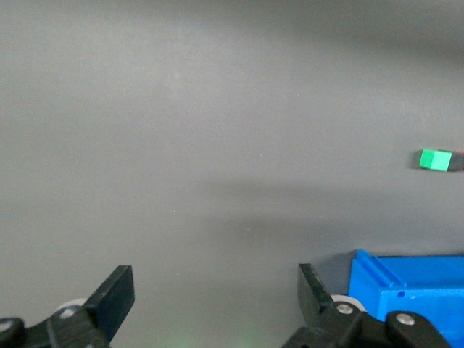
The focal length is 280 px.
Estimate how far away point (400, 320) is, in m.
0.096
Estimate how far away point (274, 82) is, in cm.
53.2
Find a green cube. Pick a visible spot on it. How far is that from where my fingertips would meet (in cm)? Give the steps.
Where the fingertips would meet: pixel (216, 283), depth ≈ 16.4 cm
Green cube: pixel (433, 159), depth ≈ 54.7 cm
Ahead = object depth - fingertip depth = 54.7 - 16.4 = 38.3 cm
Right of the fingertips ≈ 40.2 cm
Down from the fingertips ≈ -9.6 cm
Distance = sqrt(ahead^2 + right^2 + down^2) = sqrt(38.3^2 + 40.2^2 + (-9.6)^2) = 56.3 cm
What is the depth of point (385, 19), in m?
0.513
